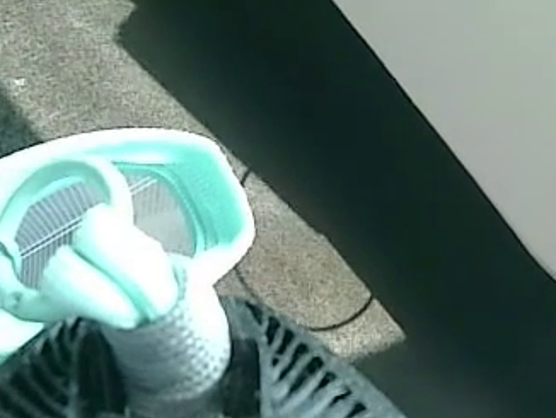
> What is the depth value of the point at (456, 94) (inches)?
About 17.1 inches.
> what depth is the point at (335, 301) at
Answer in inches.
About 16.7 inches.
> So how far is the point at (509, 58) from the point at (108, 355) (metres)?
About 0.332 metres.
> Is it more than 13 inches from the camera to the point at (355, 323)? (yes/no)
Yes.
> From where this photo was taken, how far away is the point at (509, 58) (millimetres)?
About 398 millimetres.
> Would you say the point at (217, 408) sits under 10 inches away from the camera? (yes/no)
Yes.
